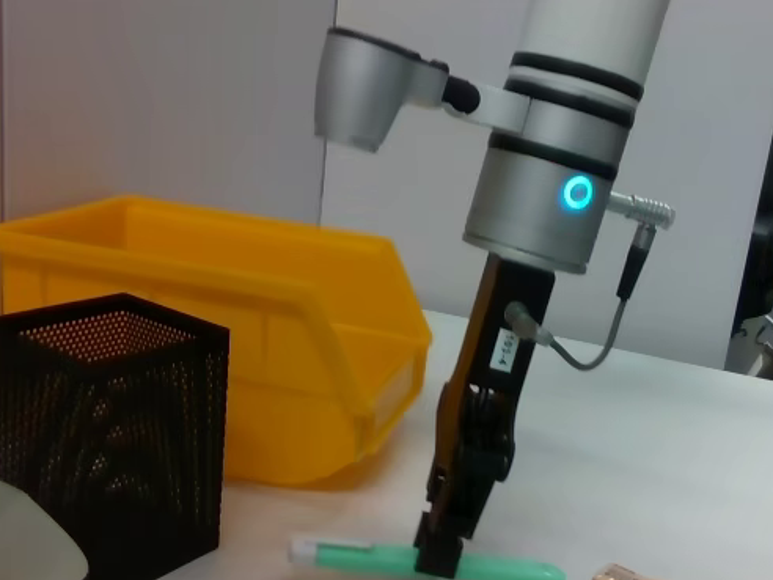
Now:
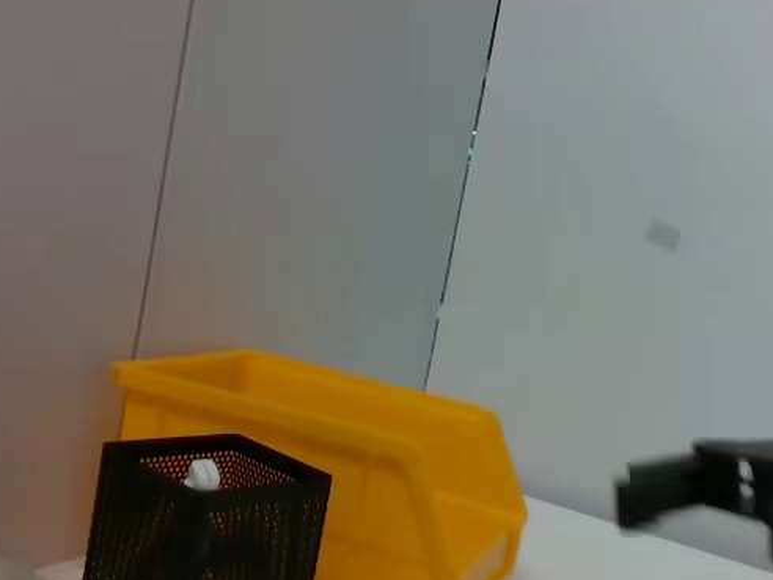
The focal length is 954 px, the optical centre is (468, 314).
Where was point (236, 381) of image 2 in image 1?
[118, 231]
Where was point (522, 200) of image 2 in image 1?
[400, 8]
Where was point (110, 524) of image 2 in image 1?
[5, 399]
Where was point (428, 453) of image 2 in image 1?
[327, 287]
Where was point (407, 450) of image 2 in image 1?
[303, 292]
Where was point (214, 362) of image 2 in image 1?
[91, 214]
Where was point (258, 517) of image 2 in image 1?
[157, 378]
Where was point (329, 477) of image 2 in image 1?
[226, 330]
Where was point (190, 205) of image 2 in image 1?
[36, 47]
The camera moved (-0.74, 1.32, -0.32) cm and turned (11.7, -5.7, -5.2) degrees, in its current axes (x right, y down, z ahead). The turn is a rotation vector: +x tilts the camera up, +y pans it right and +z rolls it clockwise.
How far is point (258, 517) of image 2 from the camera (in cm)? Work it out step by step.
In image 1: (157, 378)
Lens distortion: small
Without the rotation = (157, 378) rotated by (-11.7, 5.7, 5.2) degrees = (238, 550)
Parallax in y = 550 − 517 = 33 px
Pixels from centre = 550 − 314 = 236 px
Depth = (focal length × move down − pixels from centre × move ahead) ÷ parallax = (954 × 1.32 − 236 × (-0.32)) ÷ 33 = (1259.28 − (-75.52)) ÷ 33 = 1334.8 ÷ 33 = 40.4 cm
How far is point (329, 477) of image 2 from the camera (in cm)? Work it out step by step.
In image 1: (226, 330)
Lens distortion: small
Without the rotation = (226, 330) rotated by (-11.7, 5.7, 5.2) degrees = (311, 508)
Parallax in y = 508 − 477 = 31 px
Pixels from centre = 508 − 314 = 194 px
Depth = (focal length × move down − pixels from centre × move ahead) ÷ parallax = (954 × 1.32 − 194 × (-0.32)) ÷ 31 = (1259.28 − (-62.08)) ÷ 31 = 1321.36 ÷ 31 = 42.6 cm
